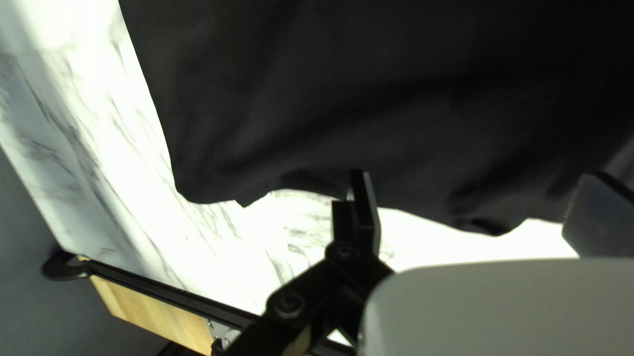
| the desk at <99, 158> observed depth | 0.402 meters. |
| the desk at <99, 158> distance from the black T-shirt at <363, 99> | 0.337 meters. |
| the black T-shirt at <363, 99> camera distance | 0.206 meters. |
| depth at the spot at pixel <476, 236> | 0.234 meters. |
| 3D distance between the spot at pixel <268, 32> and the spot at pixel <228, 210> | 0.179 meters. |
